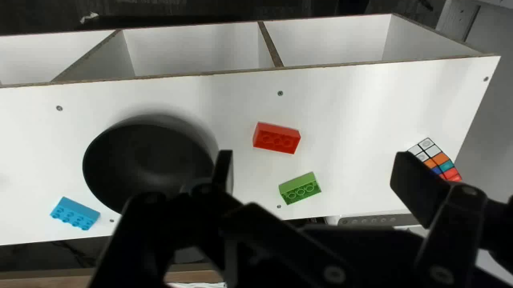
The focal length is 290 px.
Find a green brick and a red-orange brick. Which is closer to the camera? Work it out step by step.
Green brick: at (299, 187), depth ≈ 49.6 cm
Red-orange brick: at (276, 137), depth ≈ 42.8 cm
Comparison: 42.8 < 49.6
Closer: red-orange brick
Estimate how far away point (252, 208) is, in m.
0.10
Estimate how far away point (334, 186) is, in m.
0.52
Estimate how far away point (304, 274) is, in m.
0.07
